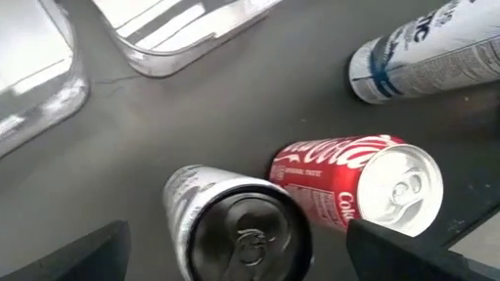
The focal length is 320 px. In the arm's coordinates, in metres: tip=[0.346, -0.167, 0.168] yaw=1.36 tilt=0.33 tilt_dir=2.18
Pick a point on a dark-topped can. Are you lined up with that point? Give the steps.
Dark-topped can: pixel (237, 240)
Where the gripper would land: (223, 221)
Offset right in the picture ≈ 0.005 m
Offset up in the picture ≈ -0.007 m
Picture right, in the arm's axes = (cos(yaw), sin(yaw)) = (cos(1.36), sin(1.36)) = (0.209, 0.978)
Picture up, in the arm's axes = (-sin(yaw), cos(yaw)) = (-0.978, 0.209)
Move = offset right · picture right + offset up · picture up = 0.005 · (0.209, 0.978) + (-0.007) · (-0.978, 0.209) = (0.008, 0.003) m
Goal = tip + move = (0.346, -0.167) + (0.008, 0.003) = (0.354, -0.164) m
Distance to move = √(0.008² + 0.003²) = 0.009 m
Lined up (within 0.02 m)? 0.009 < 0.02, so yes
